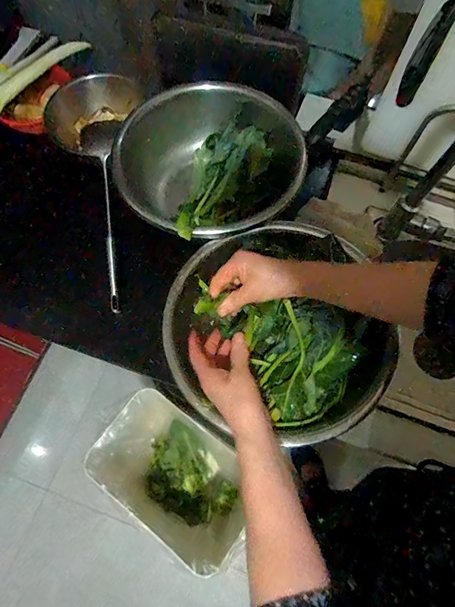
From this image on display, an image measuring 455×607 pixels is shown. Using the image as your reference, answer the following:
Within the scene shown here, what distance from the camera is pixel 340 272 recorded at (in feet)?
1.439

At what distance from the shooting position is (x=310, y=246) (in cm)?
57.0

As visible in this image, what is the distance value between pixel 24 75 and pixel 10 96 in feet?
0.187

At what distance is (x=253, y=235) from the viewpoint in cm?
57.8

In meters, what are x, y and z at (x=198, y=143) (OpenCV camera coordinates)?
(-0.058, -0.324, 0.727)

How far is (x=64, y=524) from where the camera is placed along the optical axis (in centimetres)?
123.0

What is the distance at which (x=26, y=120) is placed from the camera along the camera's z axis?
75.2 centimetres

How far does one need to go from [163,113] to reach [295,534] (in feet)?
2.319

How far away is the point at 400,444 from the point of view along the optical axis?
0.553 m

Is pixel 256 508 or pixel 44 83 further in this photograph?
pixel 44 83

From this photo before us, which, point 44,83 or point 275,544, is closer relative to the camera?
point 275,544

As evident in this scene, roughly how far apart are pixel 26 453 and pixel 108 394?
0.329 m

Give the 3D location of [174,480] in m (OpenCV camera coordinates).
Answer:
(-0.110, 0.365, 0.740)

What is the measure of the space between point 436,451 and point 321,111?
29.48 inches

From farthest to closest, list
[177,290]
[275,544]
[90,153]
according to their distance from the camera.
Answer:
[90,153]
[177,290]
[275,544]

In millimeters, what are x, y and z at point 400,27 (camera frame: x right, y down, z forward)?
(329, -526, 683)

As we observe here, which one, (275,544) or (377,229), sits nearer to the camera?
(275,544)

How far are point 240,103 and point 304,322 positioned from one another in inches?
17.21

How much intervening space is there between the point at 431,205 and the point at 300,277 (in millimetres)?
462

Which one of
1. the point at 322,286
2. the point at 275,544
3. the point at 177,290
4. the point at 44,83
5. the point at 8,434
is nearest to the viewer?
the point at 275,544

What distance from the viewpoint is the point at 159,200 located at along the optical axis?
72.0 centimetres

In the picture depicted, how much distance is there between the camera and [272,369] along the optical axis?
0.512 meters

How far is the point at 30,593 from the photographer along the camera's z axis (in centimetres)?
110.2
